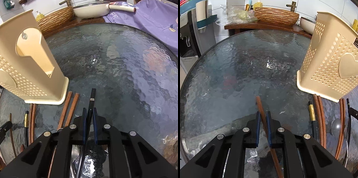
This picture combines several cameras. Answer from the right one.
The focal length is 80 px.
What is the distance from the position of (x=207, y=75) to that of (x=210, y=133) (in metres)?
0.14

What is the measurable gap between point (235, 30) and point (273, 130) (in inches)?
29.13

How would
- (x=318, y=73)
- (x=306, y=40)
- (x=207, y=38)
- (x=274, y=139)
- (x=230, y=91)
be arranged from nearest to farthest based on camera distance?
(x=274, y=139), (x=318, y=73), (x=230, y=91), (x=306, y=40), (x=207, y=38)

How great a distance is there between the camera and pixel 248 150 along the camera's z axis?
0.10 meters

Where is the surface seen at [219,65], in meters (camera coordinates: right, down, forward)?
(-0.127, -0.061, 0.185)

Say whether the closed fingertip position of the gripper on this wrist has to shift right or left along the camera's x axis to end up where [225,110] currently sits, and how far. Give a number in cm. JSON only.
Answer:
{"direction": "left", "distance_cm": 6.6}

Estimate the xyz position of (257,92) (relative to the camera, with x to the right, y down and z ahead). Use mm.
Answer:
(-21, 7, 155)

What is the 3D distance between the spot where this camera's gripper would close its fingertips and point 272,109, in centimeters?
1.8

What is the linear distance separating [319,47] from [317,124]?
0.13 metres

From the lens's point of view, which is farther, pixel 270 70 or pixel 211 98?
pixel 270 70

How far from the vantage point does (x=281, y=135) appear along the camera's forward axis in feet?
0.22

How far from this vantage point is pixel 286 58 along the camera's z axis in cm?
23.6

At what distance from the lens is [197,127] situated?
0.313 ft

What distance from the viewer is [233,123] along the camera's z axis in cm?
11.6

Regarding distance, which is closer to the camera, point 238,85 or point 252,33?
point 238,85

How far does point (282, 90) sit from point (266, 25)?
1.801ft

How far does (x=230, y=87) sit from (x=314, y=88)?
0.17 meters

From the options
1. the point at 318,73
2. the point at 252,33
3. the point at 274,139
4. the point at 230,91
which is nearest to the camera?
the point at 274,139

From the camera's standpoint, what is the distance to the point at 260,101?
0.464 ft

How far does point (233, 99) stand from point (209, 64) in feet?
0.47

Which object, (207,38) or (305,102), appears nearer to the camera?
(305,102)

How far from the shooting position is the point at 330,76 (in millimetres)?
121

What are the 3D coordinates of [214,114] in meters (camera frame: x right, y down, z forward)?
(-0.094, 0.043, 0.118)

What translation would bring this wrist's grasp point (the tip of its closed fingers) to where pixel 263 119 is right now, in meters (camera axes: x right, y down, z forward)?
(0.001, 0.007, -0.007)

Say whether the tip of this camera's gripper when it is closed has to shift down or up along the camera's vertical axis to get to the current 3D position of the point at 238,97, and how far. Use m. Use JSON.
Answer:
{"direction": "up", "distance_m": 0.024}

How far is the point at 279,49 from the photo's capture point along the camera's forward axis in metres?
0.26

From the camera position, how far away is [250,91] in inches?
6.11
